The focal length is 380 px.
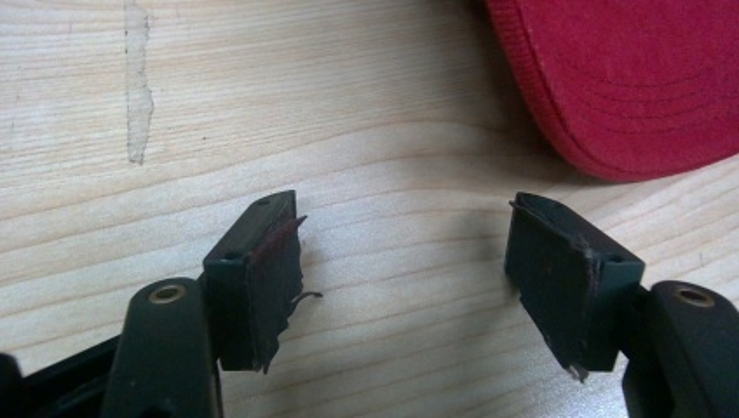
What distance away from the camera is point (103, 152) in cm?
12.2

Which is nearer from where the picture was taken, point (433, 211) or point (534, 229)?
point (534, 229)

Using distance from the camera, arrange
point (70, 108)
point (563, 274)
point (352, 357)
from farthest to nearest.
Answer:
point (70, 108) → point (352, 357) → point (563, 274)

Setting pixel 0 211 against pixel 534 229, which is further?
pixel 0 211

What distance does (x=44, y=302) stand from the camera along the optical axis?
102 millimetres

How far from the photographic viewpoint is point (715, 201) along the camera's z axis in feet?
0.392

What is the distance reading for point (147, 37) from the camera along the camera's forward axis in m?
0.143

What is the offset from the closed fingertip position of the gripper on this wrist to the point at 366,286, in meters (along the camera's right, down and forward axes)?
(-0.010, 0.014, -0.008)

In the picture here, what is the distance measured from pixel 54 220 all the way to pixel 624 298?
0.147m

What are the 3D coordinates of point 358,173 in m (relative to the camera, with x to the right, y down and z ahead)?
(-0.004, -0.011, 0.120)

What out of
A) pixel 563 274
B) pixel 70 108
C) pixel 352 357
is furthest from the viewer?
pixel 70 108

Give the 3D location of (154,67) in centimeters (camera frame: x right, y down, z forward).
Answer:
(-7.9, -5.2, 13.7)

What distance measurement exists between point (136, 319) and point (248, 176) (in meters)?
0.067

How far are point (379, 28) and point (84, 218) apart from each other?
12.0 centimetres

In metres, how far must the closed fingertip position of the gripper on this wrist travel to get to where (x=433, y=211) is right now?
0.012

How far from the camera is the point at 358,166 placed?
0.398 ft

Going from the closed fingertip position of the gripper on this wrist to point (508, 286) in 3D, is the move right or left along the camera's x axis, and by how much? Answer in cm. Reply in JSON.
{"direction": "right", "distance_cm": 3.0}

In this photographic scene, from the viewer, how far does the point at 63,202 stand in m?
0.114

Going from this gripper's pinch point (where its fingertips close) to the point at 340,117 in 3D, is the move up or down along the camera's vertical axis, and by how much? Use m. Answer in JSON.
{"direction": "up", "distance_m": 0.039}

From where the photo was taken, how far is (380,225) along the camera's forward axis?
0.370 ft

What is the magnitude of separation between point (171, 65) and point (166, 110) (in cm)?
2.1

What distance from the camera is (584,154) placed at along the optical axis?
0.350ft

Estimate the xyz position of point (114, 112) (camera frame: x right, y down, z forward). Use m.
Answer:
(-0.087, -0.033, 0.128)

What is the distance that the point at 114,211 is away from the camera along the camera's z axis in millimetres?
113

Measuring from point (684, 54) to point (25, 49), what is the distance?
24.6 cm

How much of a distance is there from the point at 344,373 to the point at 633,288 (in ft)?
0.222

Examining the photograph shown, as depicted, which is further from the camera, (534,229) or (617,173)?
(617,173)
